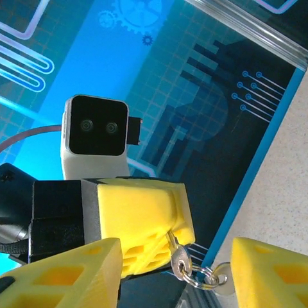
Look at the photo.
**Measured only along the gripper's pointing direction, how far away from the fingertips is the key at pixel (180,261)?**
0.006 meters

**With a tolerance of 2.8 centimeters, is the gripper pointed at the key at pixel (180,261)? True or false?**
true

